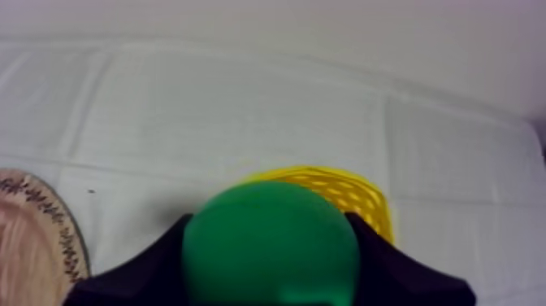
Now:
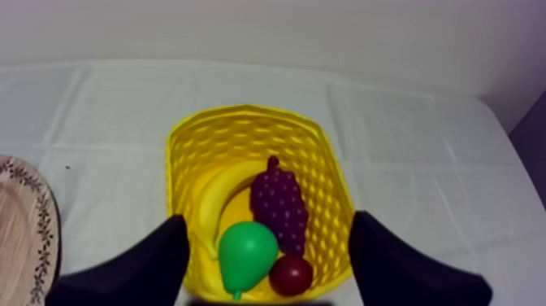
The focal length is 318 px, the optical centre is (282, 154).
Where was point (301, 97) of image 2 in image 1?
[355, 112]
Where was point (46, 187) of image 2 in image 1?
[69, 219]
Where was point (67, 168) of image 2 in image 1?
[91, 192]
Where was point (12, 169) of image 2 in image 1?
[28, 190]
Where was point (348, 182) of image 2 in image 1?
[392, 225]
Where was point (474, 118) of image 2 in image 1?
[519, 146]
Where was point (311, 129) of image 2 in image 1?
[371, 192]
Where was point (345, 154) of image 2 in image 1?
[393, 190]
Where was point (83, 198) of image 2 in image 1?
[111, 232]
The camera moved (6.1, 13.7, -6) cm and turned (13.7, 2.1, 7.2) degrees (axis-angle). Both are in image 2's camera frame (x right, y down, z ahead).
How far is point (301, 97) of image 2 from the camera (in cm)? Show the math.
Match in image 1: (355, 112)
Lens distortion: small
Without the rotation = (355, 112) rotated by (-13.7, -2.1, -7.2) degrees = (341, 180)
Disparity in y = 180 - 97 = 83 px
Pixels from centre = 180 - 154 = 26 px
Depth = (focal length × move down - pixels from centre × move ahead) / disparity = (318 × 13.7 - 26 × (-6)) / 83 = (4356.6 - (-156)) / 83 = 4512.6 / 83 = 54.4 cm
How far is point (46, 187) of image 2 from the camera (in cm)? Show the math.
Match in image 1: (69, 219)
Lens distortion: too large to triangulate
Estimated depth ≈ 33.1 cm
